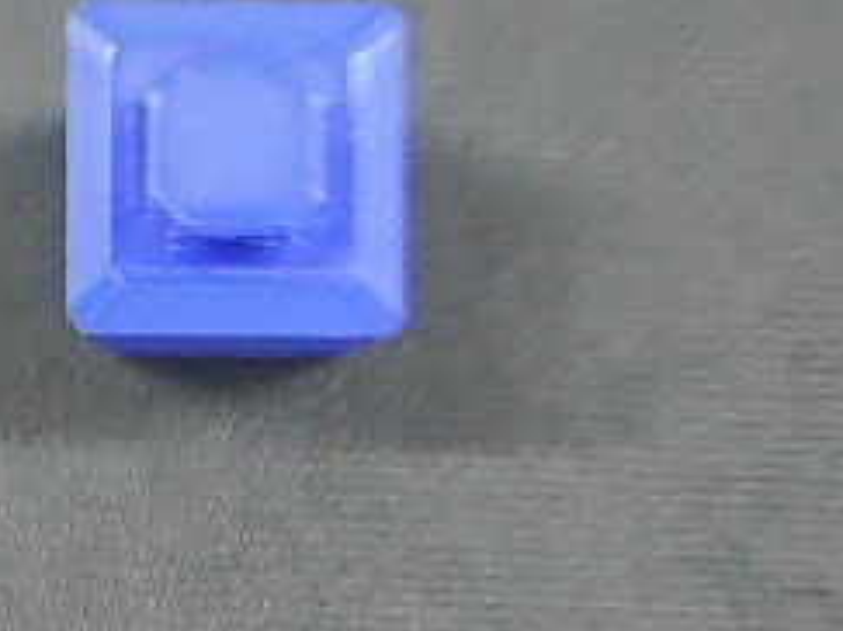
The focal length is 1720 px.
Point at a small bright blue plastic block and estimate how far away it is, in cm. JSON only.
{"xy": [234, 126], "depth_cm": 21.8}
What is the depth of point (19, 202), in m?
0.304
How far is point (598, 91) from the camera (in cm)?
30.8
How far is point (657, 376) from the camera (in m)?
0.306
